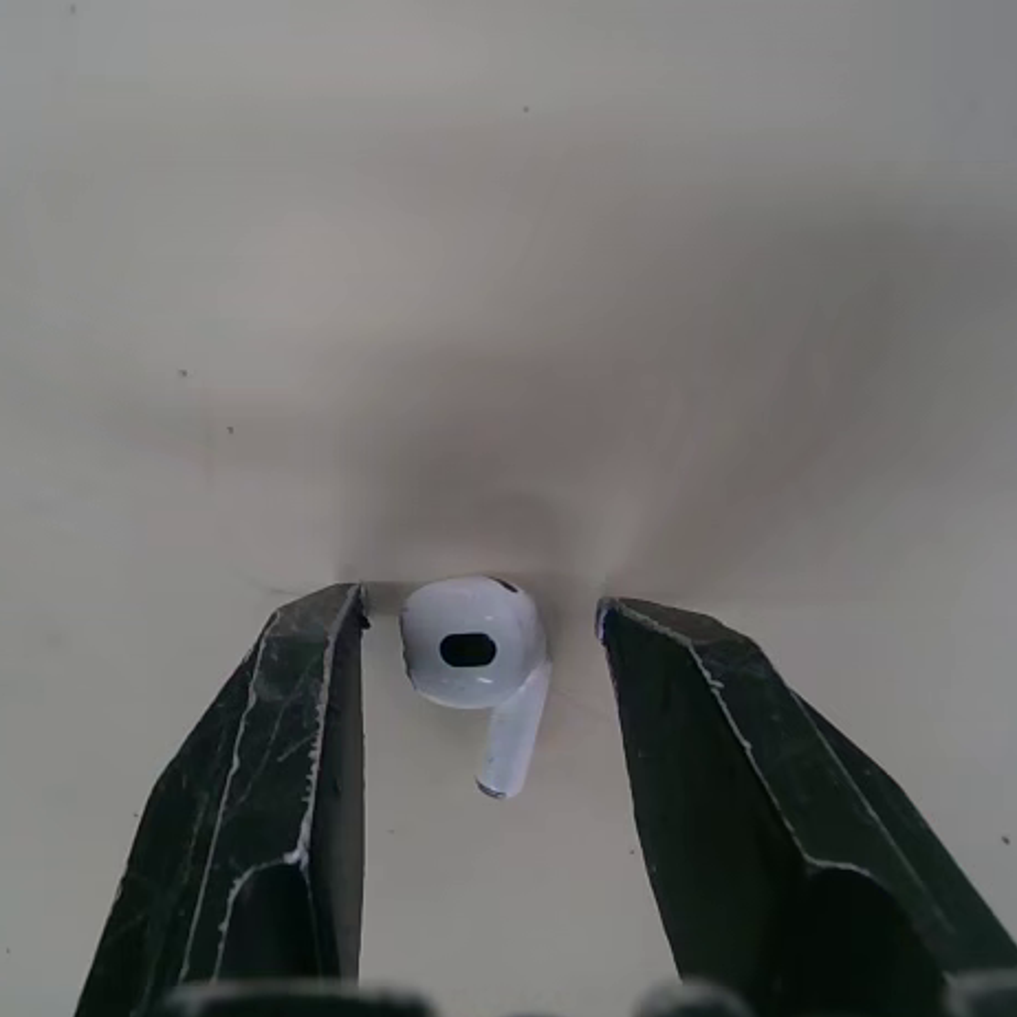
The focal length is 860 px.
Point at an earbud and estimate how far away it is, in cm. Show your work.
Pixel: (469, 628)
Endpoints: (426, 697), (548, 676)
Size in pixels = sqrt((548 - 426)^2 + (697 - 676)^2) = 124 px
Physical size: about 1.6 cm
Depth = focal length * physical size / size in pixels = 860 * 1.6 / 124 = 11.1 cm
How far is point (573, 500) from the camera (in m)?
0.101
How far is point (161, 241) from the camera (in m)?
0.090
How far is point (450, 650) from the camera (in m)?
0.104
